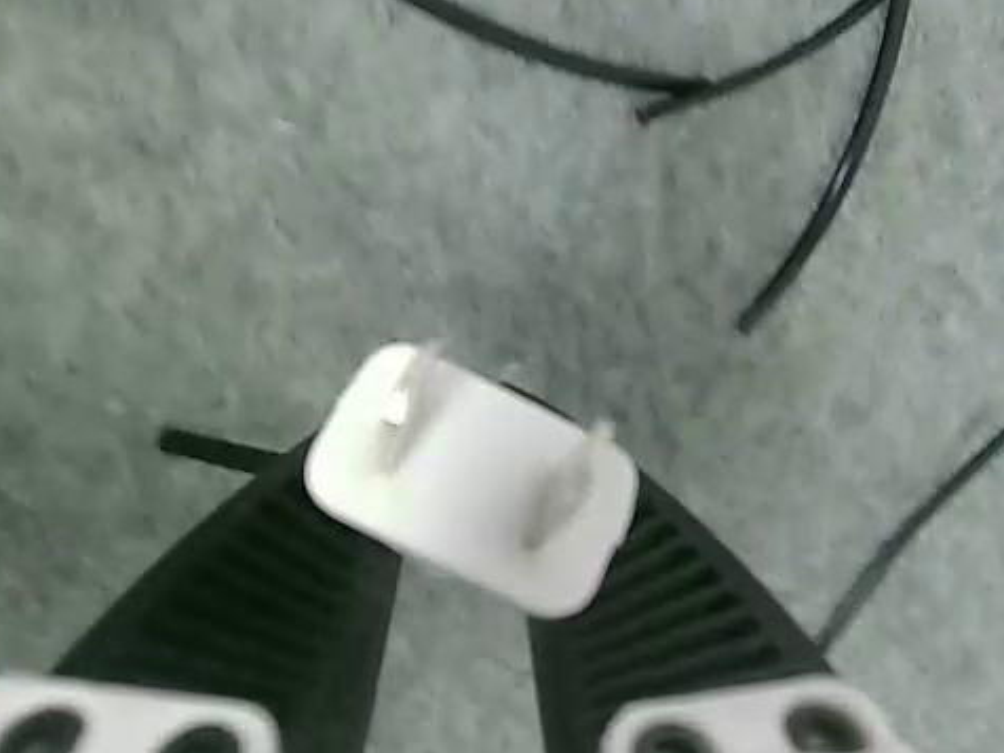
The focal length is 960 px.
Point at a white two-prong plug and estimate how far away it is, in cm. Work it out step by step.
Pixel: (475, 475)
Edges: (336, 406), (619, 543)
Size in pixels = √((619 - 336)² + (543 - 406)²) = 314 px
Actual size ≈ 3.2 cm
Distance from the camera = focal length · actual size / size in pixels = 960 · 3.2 / 314 = 9.8 cm
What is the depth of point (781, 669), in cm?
8.5
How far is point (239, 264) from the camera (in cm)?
21.0
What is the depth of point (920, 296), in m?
0.304
